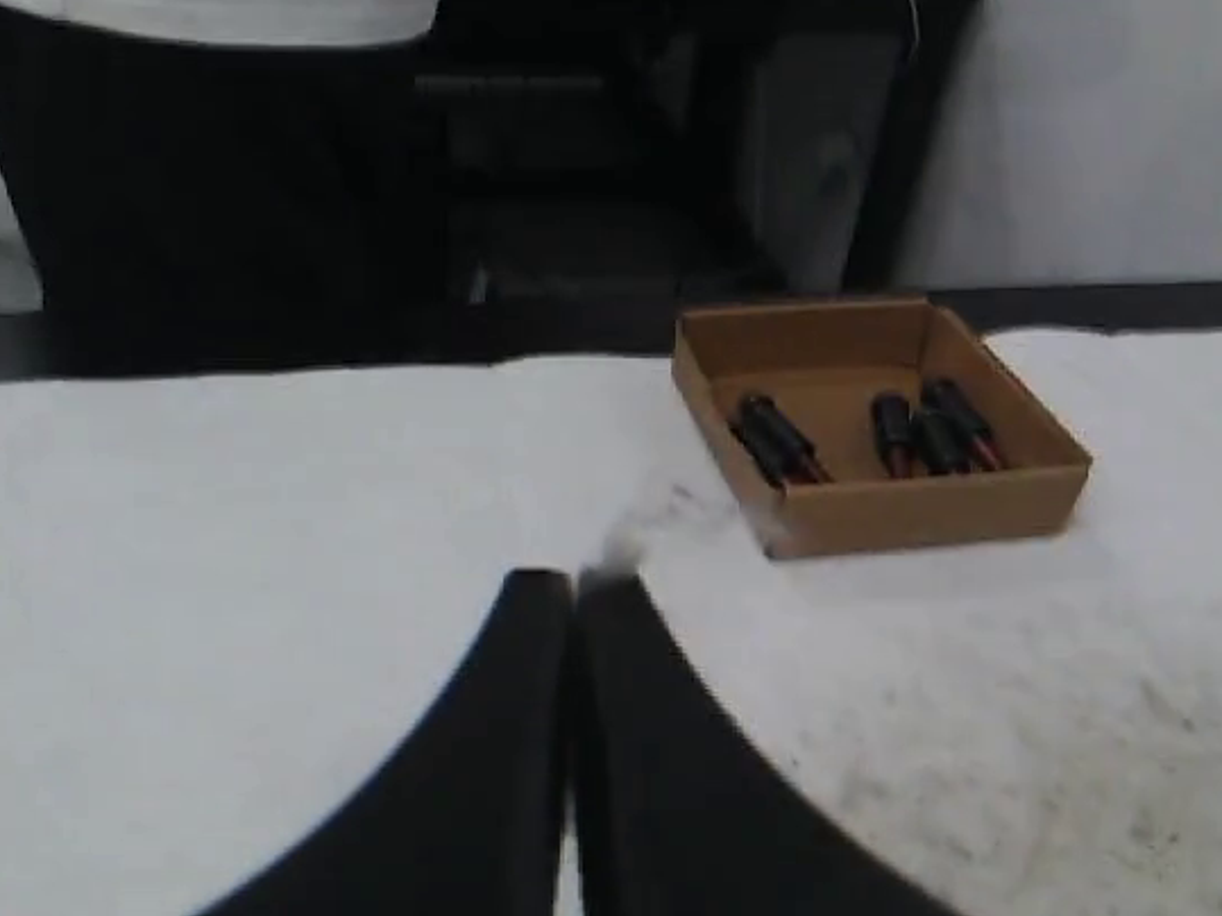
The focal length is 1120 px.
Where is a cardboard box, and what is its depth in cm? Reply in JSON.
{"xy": [824, 357], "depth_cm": 61.2}
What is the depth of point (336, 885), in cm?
6.2
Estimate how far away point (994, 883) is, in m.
0.37
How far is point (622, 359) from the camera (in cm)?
59.5
